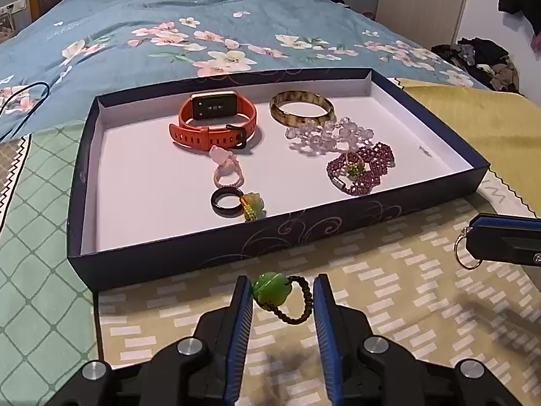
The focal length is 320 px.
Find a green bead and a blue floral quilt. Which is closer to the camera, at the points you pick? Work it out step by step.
Green bead: at (273, 287), depth: about 12.0 cm
Blue floral quilt: at (200, 19), depth: about 82.0 cm
Compare the depths: 12.0 < 82.0
Answer: green bead
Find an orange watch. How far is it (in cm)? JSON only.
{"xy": [221, 103], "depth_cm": 27.2}
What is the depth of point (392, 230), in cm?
20.7
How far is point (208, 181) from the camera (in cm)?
22.3
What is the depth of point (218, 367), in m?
0.075
